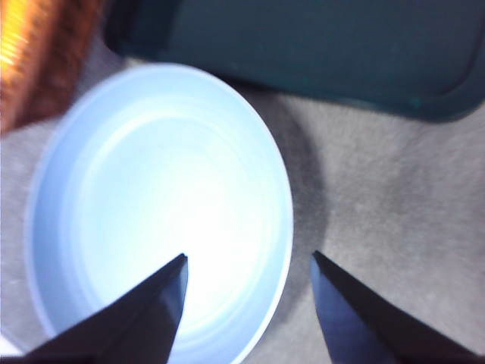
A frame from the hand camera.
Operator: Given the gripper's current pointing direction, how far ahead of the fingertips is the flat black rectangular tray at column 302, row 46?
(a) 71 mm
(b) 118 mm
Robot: (b) 118 mm
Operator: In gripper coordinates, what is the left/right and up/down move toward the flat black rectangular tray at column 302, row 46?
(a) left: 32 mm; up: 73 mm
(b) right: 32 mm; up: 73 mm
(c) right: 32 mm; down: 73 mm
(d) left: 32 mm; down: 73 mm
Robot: (b) right: 32 mm; up: 73 mm
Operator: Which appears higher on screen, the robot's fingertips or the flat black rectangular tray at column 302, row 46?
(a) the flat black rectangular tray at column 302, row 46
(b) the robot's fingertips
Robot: (a) the flat black rectangular tray at column 302, row 46
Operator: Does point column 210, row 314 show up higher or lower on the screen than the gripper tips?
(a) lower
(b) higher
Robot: (a) lower
